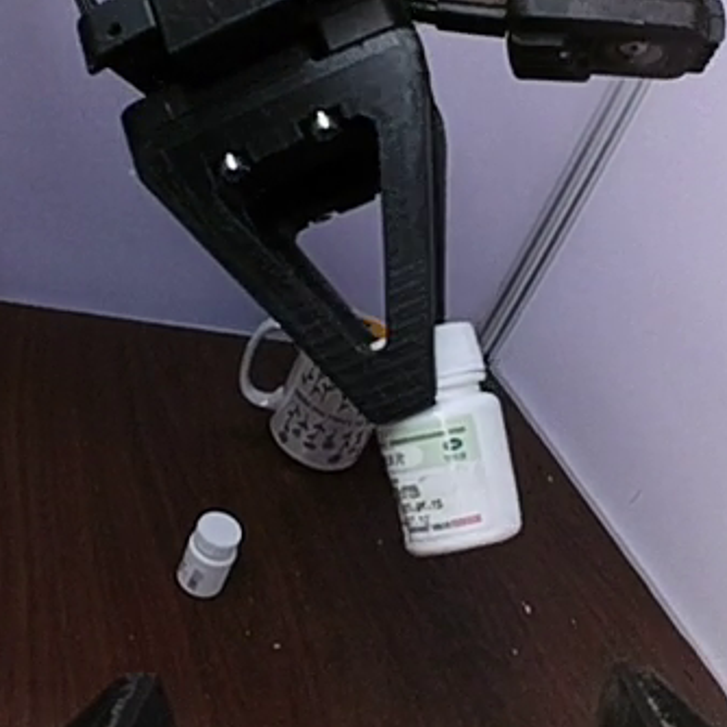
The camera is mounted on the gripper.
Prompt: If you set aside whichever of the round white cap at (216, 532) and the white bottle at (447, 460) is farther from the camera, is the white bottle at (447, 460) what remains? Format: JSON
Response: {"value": "yes"}

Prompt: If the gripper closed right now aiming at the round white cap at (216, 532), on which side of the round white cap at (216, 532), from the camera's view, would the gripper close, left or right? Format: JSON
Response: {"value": "right"}

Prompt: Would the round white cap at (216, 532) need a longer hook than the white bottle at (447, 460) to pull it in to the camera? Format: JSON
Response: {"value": "yes"}

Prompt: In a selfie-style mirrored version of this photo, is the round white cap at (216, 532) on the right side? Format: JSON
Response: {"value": "yes"}

